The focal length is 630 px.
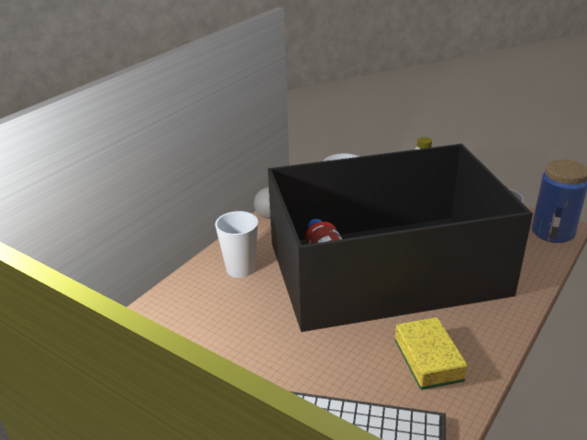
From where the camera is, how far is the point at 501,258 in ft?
3.420

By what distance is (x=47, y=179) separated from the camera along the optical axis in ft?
3.459

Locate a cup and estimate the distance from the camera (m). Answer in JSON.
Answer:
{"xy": [238, 244], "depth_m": 1.109}

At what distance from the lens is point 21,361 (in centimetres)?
78.0

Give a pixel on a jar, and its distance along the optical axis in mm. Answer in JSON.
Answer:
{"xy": [560, 201], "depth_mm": 1173}

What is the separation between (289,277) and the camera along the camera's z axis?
3.535 feet

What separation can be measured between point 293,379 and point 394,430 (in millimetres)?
174

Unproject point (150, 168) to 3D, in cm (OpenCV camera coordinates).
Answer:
(-28.5, -10.3, 125.4)

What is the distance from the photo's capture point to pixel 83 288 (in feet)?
2.047

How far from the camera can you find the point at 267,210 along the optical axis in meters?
1.288

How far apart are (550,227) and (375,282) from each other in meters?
0.416

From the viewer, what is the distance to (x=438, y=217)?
4.256 ft

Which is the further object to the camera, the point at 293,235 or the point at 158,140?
the point at 158,140

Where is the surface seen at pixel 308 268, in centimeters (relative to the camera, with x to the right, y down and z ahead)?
(2.3, 7.4, 96.8)

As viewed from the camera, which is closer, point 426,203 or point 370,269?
point 370,269

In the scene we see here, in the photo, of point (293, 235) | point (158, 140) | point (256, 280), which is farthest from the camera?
point (158, 140)

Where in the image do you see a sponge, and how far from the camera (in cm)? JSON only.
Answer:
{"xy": [430, 353], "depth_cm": 94.1}

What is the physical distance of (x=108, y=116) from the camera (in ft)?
3.694

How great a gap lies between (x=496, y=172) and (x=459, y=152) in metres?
1.621

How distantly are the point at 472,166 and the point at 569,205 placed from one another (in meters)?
0.191
